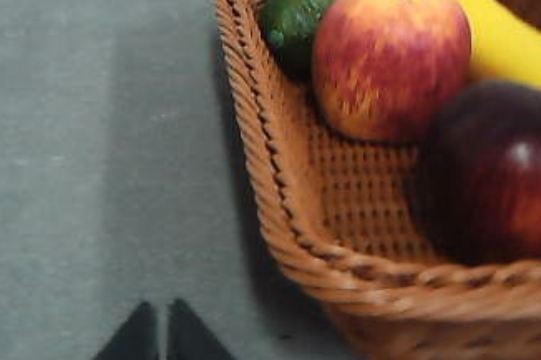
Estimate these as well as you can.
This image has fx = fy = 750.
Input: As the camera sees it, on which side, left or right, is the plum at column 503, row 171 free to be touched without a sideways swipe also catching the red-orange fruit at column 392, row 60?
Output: Right.
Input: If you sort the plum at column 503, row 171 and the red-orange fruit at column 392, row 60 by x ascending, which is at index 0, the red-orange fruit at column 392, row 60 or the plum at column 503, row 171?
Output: The red-orange fruit.
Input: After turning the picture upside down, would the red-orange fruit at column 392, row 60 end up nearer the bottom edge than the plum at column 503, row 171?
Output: Yes.
